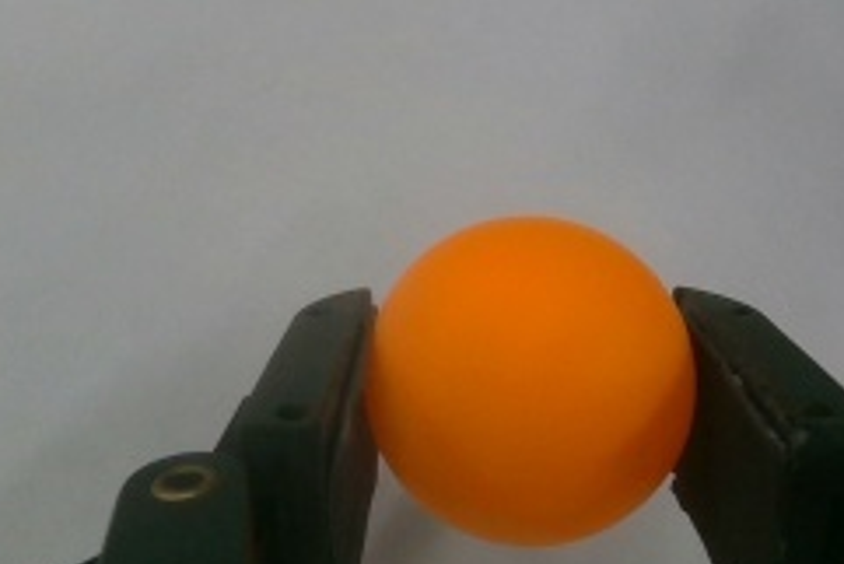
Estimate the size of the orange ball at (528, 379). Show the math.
Physical size ≈ 3.4 cm
Edge pixels: (414, 265), (646, 498)
Apparent size = √((646 − 414)² + (498 − 265)²) = 329 px
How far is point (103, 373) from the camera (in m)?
0.137
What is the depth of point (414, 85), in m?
0.187
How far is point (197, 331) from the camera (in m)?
0.144
